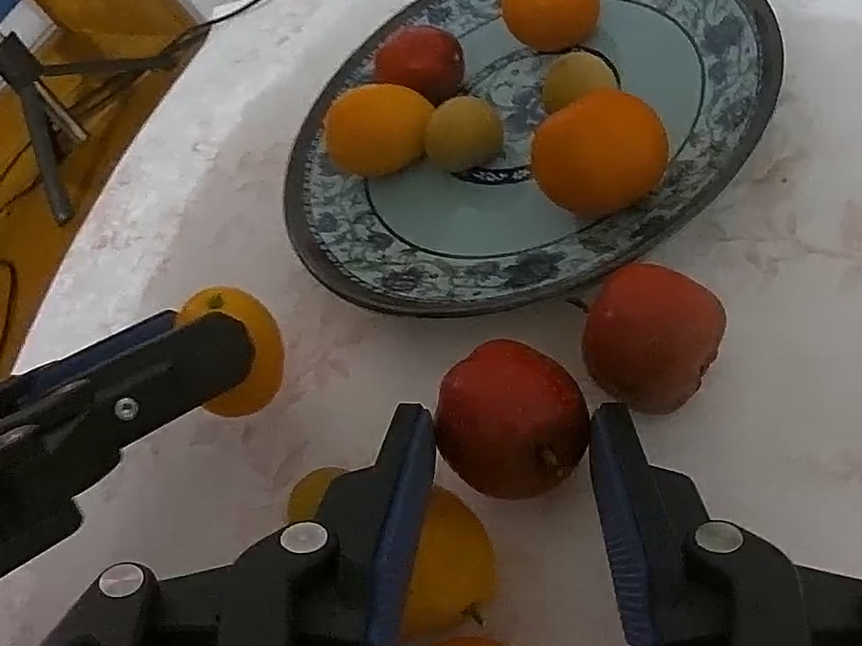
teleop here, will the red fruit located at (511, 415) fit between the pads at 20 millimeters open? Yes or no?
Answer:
No
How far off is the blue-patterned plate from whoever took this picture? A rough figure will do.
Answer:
Roughly 189 millimeters from the viewpoint.
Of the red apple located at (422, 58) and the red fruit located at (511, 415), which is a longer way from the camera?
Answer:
The red apple, it's more distant.
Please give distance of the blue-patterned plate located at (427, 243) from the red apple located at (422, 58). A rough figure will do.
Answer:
Around 69 millimeters, point to point.
